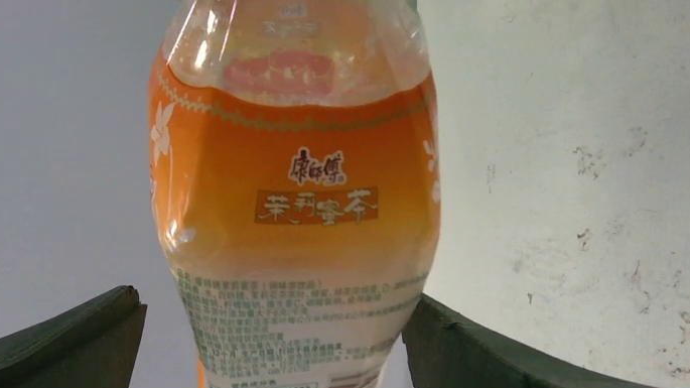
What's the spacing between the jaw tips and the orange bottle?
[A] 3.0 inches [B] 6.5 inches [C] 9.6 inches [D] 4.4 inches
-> A
